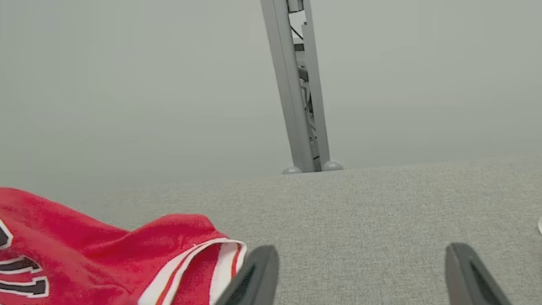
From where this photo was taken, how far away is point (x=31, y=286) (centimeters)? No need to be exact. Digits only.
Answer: 26
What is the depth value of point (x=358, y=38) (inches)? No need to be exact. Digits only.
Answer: 26
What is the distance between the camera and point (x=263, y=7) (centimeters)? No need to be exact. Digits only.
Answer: 66
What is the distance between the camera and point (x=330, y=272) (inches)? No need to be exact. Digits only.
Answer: 11
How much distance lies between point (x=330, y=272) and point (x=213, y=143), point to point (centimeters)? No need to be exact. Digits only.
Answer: 52
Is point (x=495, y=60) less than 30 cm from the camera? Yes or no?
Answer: no
